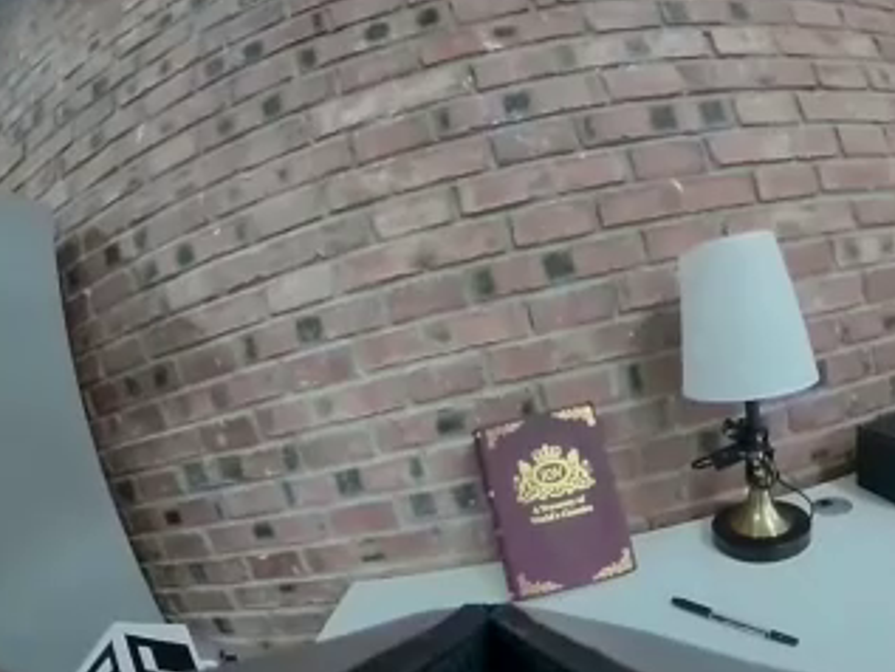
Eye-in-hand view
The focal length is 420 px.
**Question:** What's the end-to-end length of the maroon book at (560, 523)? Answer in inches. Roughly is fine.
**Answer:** 9 inches.

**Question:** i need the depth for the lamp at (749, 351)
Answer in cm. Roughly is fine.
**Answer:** 40 centimeters.

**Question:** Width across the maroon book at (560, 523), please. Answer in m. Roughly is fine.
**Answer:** 0.15 meters.

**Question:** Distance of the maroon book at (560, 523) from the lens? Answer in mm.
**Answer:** 500 millimeters.

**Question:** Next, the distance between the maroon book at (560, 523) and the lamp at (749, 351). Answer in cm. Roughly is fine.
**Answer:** 29 centimeters.

